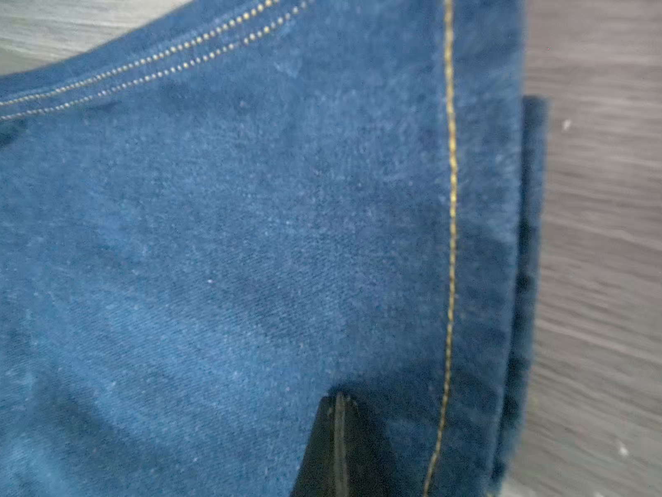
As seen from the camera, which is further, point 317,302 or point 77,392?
point 77,392

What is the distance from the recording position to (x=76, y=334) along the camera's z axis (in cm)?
12.8

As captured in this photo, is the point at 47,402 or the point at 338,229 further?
the point at 47,402

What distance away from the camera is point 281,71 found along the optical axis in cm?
8.7

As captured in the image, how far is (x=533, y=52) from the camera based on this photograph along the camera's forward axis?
0.238 ft

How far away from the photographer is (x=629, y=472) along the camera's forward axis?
7.1 cm

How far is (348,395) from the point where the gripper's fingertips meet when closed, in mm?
10

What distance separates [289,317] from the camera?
0.092 meters

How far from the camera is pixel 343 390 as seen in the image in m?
0.087

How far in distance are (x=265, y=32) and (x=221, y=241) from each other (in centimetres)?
6.5

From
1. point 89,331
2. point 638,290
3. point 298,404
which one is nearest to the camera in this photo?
point 638,290

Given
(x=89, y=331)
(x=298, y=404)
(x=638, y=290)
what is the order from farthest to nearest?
1. (x=89, y=331)
2. (x=298, y=404)
3. (x=638, y=290)

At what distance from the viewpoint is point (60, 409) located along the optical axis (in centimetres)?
12.9

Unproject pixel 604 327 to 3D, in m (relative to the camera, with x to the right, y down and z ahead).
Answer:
(0.073, 0.020, 0.072)

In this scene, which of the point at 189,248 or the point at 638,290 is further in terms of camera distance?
the point at 189,248

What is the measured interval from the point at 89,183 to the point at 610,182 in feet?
0.610

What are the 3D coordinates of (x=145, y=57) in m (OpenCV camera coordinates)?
(-0.072, -0.070, 0.111)

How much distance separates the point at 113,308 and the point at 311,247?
0.093 meters

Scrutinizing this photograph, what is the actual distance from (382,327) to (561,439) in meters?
0.058

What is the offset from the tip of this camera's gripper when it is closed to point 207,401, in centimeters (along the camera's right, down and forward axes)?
(-4.8, 0.2, 1.0)

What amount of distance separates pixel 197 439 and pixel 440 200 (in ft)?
0.380

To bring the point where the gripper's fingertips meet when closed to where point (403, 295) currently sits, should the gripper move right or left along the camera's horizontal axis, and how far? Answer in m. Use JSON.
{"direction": "right", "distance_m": 0.019}

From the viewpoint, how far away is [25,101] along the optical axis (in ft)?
0.483

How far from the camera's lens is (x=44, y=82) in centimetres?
14.0

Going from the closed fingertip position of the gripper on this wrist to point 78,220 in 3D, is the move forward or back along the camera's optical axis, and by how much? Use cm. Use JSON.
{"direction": "forward", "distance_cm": 3.3}

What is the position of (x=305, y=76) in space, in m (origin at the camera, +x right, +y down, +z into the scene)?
(-0.008, -0.048, 0.084)

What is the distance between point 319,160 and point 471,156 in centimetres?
4.2
